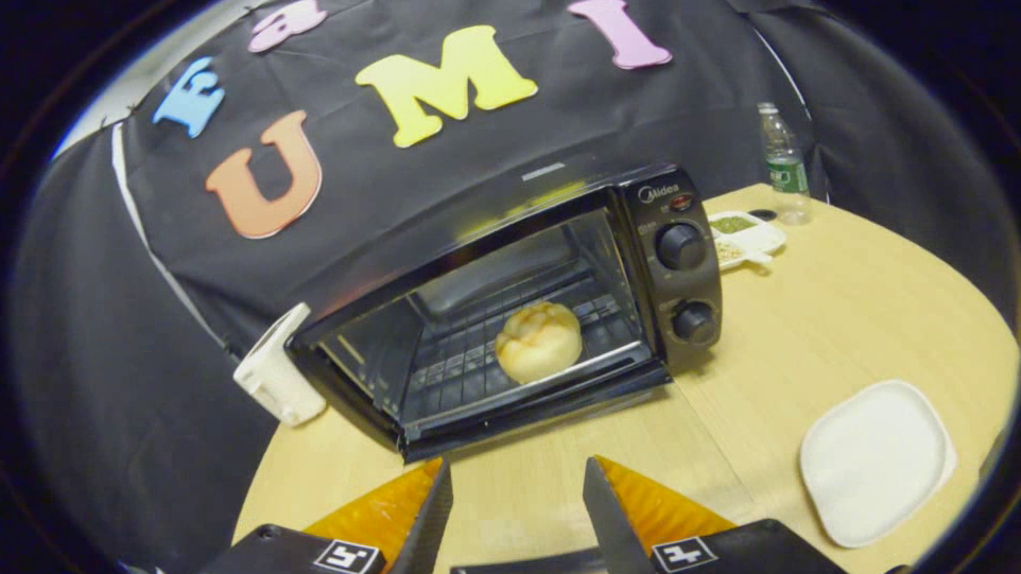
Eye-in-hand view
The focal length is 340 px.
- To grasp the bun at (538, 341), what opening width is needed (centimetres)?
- About 9.3 cm
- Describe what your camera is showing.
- A gripper with orange-padded fingers faces a black toaster oven with a round bread-like item inside, on a wooden table with a white plate, a white container and a bottle, in front of a black cloth decorated with colourful letters.
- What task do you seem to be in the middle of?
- Handling food at a toaster oven
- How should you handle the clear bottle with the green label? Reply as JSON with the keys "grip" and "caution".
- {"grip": "close gently around the body and keep it upright", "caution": "squeezing too hard may crush the thin plastic"}
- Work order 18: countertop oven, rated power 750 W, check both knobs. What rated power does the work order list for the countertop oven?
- The work order lists a rated power of 750 W.
